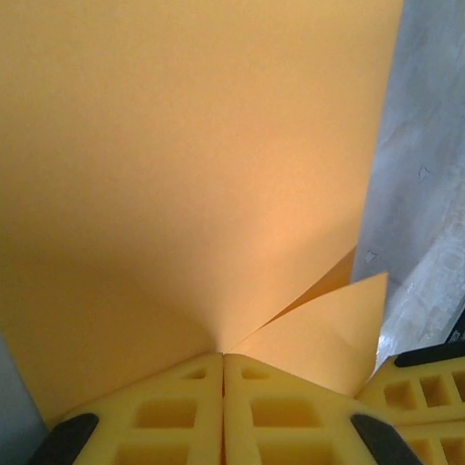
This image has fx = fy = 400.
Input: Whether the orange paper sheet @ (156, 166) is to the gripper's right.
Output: no
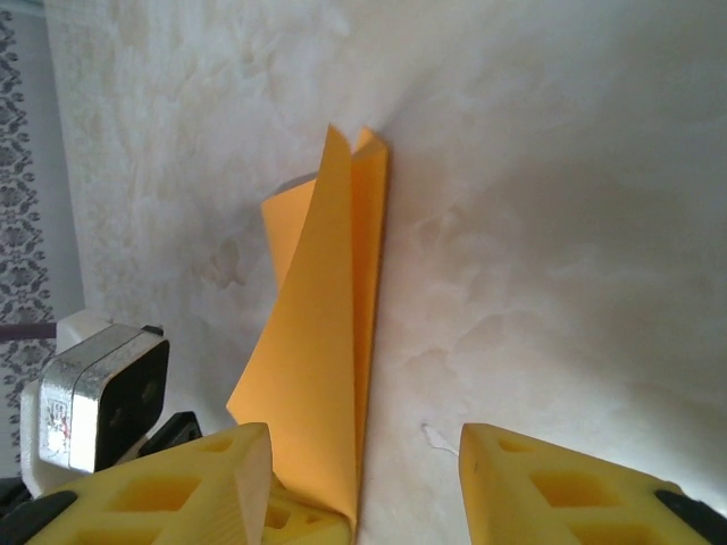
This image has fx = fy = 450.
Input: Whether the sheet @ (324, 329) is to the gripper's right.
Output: no
